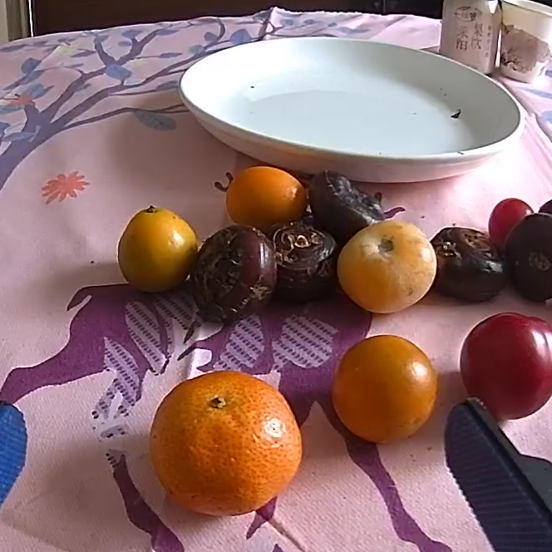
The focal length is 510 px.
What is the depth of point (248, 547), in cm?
14.4
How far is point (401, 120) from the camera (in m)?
0.37
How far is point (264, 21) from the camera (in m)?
0.60
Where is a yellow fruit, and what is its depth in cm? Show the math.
Position in the image: (155, 251)
Opposite edges: (138, 288), (175, 214)
Size in pixels = sqrt((175 - 138)^2 + (288 - 214)^2) = 83 px
Real size: about 3.7 cm
Distance from the camera = focal length * real size / size in pixels = 510 * 3.7 / 83 = 22.7 cm
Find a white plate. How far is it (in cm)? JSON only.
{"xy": [367, 112], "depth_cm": 38.1}
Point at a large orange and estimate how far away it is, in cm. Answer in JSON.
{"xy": [224, 438], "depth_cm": 13.8}
